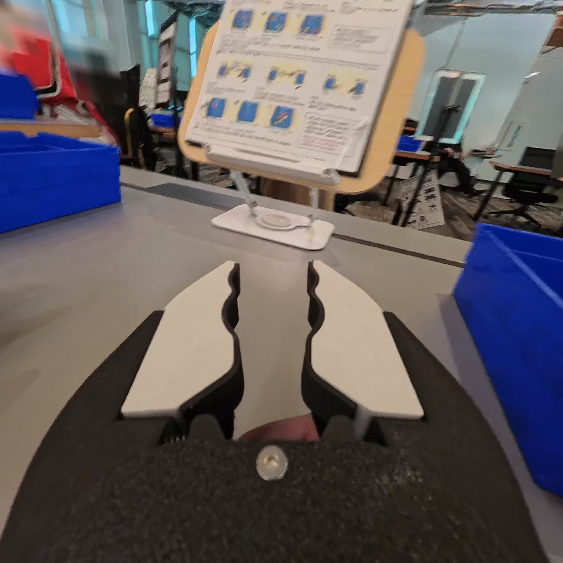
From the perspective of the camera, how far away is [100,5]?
4.537 m

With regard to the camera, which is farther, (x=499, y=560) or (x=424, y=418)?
(x=424, y=418)

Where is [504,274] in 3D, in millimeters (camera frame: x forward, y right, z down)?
(260, 217, -7)

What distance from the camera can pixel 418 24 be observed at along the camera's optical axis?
476.3 centimetres

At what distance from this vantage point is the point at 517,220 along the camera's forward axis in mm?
4152

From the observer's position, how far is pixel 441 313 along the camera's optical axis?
0.342 m

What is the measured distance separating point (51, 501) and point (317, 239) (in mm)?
475

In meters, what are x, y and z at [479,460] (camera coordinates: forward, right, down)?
(0.054, 0.041, 0.037)

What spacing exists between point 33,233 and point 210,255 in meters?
0.264

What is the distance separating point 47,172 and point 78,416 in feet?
1.611

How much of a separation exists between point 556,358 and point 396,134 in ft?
1.041

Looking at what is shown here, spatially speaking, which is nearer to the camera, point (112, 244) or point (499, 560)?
point (499, 560)

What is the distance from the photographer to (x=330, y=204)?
1659 mm

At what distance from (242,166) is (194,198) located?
0.878 ft

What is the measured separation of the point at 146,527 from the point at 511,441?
26.9cm

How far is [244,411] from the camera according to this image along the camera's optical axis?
19.3 cm

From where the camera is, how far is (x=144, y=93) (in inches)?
67.27

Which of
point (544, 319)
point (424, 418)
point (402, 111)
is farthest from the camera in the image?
point (402, 111)

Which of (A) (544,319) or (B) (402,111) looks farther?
(B) (402,111)

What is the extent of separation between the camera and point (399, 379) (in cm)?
7.0

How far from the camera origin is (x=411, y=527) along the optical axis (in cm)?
4.2

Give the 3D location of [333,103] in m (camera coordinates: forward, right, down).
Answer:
(0.379, 0.074, -0.258)

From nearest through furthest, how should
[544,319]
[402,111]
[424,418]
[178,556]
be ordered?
[178,556] → [424,418] → [544,319] → [402,111]
